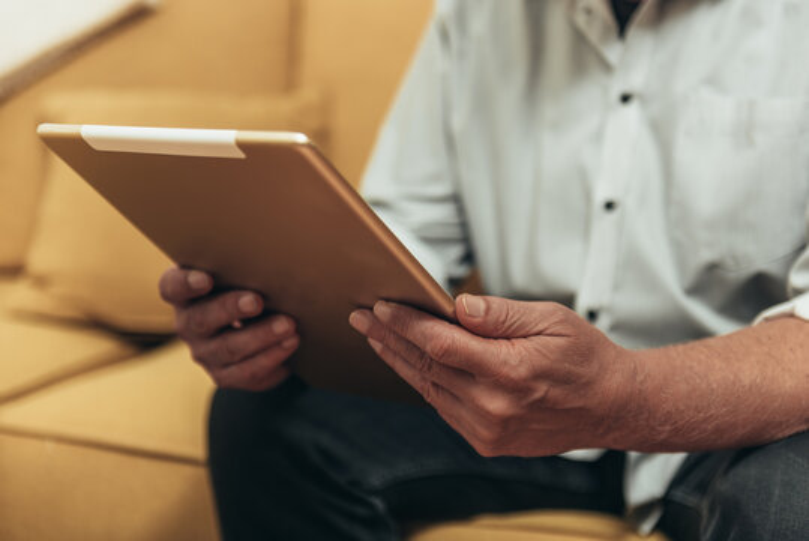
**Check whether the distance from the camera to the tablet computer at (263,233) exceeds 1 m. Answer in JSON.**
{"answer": false}

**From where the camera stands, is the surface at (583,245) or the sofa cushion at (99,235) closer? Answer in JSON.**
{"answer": "surface at (583,245)"}

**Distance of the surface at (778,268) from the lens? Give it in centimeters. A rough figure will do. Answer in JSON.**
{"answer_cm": 84}

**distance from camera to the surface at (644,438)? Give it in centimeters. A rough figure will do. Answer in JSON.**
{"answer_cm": 74}

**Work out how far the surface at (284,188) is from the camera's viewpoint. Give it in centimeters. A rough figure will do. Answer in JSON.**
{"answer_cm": 63}

